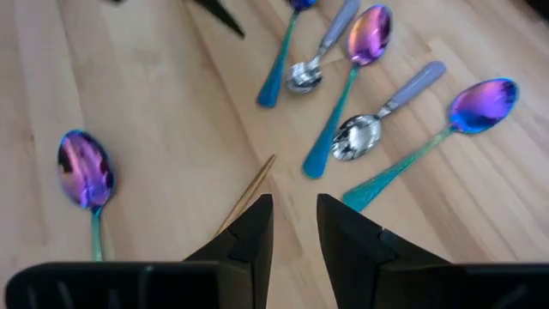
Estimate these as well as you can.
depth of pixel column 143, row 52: 0.298 m
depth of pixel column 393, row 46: 0.311 m
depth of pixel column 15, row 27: 0.305 m
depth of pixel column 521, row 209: 0.245 m
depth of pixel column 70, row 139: 0.224 m
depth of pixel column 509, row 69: 0.304 m
